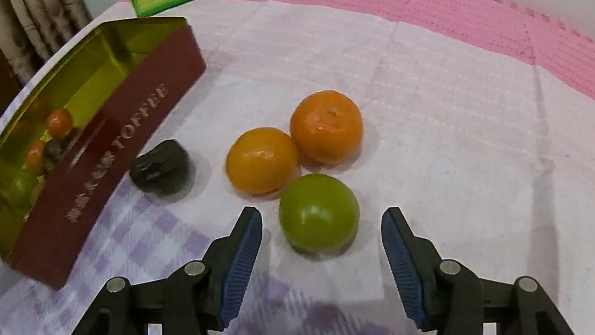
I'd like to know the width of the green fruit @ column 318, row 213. 3.5 cm
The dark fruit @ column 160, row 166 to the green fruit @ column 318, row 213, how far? 9.0 cm
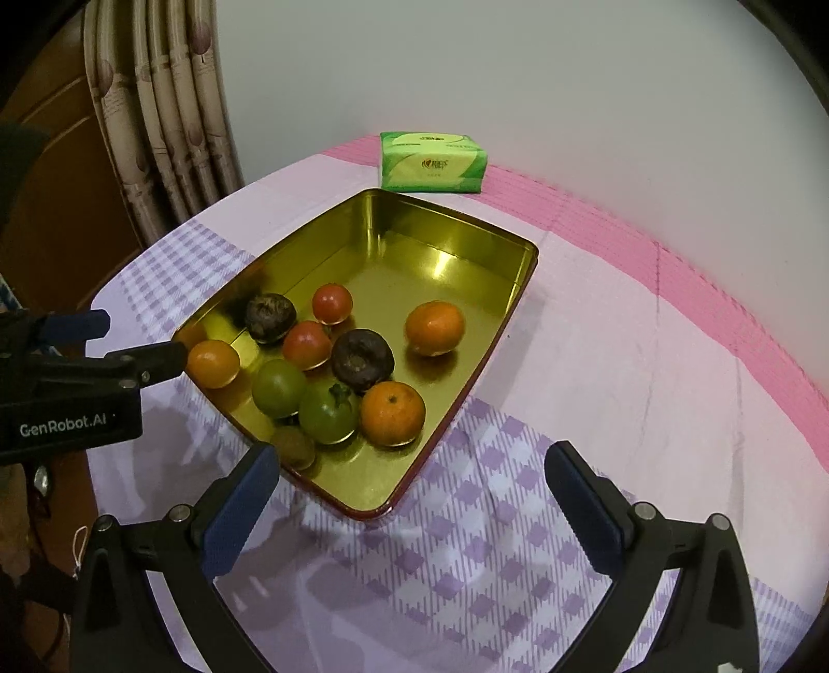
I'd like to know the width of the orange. 4.0 cm
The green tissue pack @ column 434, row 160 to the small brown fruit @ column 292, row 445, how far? 34.8 cm
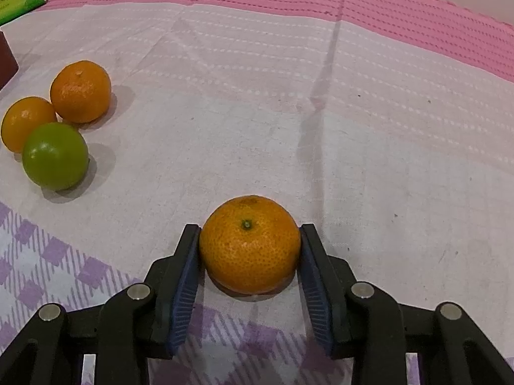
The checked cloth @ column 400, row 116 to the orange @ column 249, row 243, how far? 13.0 cm
